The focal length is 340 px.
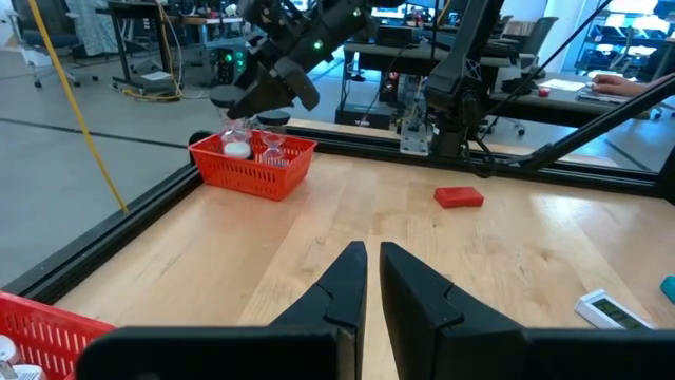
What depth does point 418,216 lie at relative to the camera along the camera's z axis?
45.7 centimetres

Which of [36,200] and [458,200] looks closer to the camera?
[458,200]

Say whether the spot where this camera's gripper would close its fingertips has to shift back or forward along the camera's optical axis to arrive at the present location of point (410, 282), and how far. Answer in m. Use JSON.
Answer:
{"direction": "back", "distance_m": 0.033}

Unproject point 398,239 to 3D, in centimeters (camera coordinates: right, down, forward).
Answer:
(6.9, 5.5, 41.0)

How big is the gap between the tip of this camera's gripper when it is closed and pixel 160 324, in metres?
0.252

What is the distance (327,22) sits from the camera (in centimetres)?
40.0

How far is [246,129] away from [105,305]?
29.8cm

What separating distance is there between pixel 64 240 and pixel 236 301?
180.3 centimetres

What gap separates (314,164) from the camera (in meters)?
0.584

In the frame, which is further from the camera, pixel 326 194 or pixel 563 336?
pixel 326 194

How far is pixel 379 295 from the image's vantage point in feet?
1.080

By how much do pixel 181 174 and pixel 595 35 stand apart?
5.693 m

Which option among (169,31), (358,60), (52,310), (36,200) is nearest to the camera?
(52,310)

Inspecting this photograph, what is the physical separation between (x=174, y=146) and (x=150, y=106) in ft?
3.978

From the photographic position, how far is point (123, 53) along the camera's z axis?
3587 millimetres

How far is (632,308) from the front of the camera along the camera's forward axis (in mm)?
332

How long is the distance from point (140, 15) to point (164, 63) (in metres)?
0.503

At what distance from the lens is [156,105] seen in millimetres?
3591

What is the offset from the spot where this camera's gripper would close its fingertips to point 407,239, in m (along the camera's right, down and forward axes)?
(0.071, 0.036, 0.302)

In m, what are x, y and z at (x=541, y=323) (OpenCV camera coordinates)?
(0.184, 0.119, 0.309)

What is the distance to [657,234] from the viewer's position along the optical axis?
45.5cm

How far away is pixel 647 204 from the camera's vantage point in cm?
53.2

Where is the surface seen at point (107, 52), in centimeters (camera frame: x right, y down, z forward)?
(-305.0, -184.3, 441.7)

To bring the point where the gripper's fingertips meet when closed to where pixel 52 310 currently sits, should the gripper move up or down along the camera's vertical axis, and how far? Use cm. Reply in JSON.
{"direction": "down", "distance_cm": 5.6}

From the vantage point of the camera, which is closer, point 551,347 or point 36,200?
point 551,347

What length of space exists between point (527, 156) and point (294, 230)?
1.398 ft

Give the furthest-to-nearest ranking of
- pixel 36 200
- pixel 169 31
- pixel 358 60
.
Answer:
pixel 169 31, pixel 36 200, pixel 358 60
